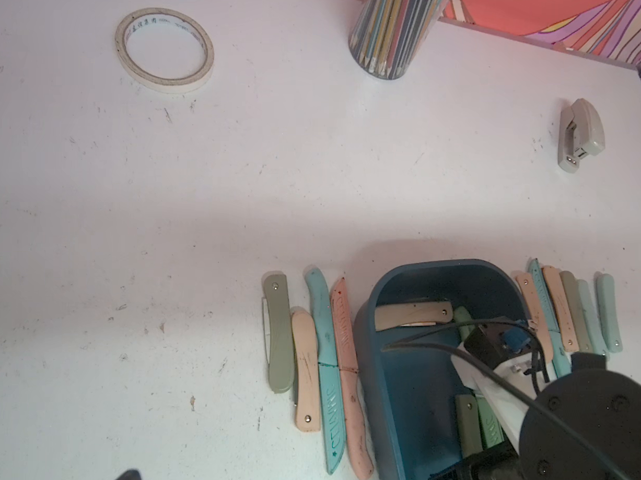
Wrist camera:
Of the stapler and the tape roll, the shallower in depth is the tape roll.
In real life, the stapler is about 0.088 m long.
